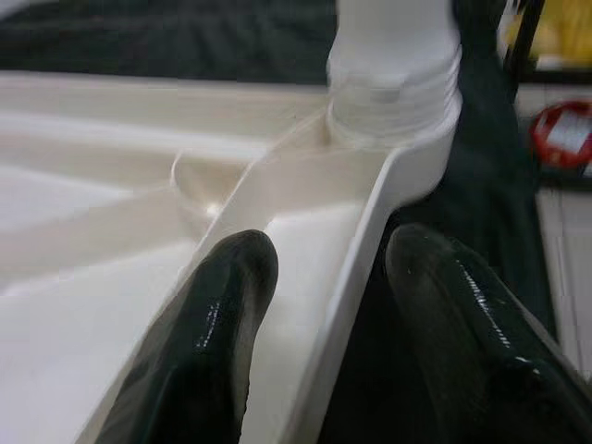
What's the distance from my viewpoint to the surface at column 578, row 22? Give it in centimetres. Leave out the unit.
81.2

How far does the surface at column 245, row 277 lie from the point of view of this shot? Give it in centimetres. Leave out the unit.
7.6

Is the surface at column 262, row 245 set back farther from the camera than the surface at column 492, row 213? Reply YES or NO.
NO

Which is the far one, the surface at column 263, row 259 or the surface at column 192, row 327?
surface at column 263, row 259

How far off is the surface at column 408, row 273 from whoever took this picture? Give it in centimetres. Leave out the unit.
8.7

